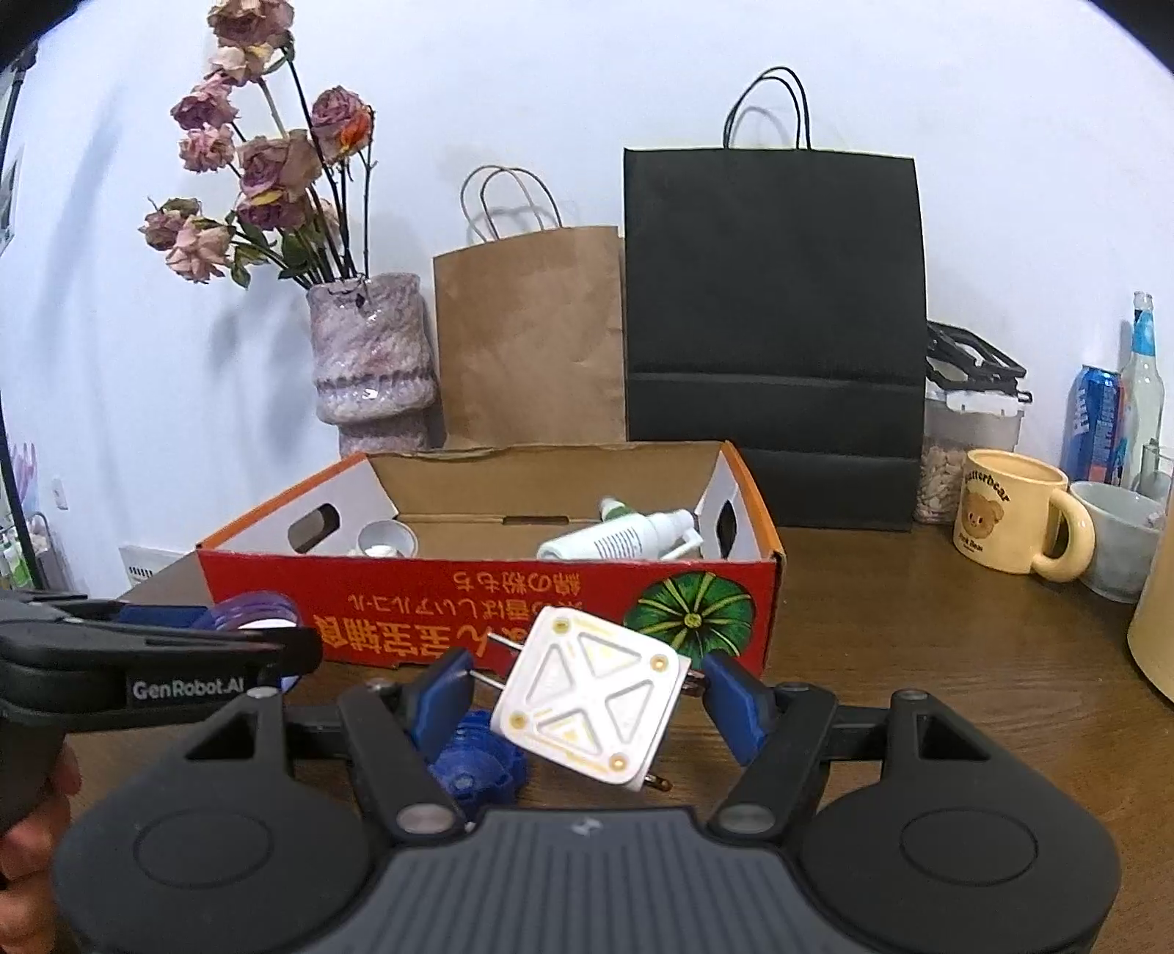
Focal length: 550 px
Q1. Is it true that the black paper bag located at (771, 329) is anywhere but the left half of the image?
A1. yes

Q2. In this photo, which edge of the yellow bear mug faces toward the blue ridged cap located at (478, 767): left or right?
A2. left

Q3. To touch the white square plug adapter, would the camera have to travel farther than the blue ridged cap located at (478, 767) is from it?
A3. no

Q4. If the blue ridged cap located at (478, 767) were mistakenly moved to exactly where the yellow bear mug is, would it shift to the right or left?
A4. right

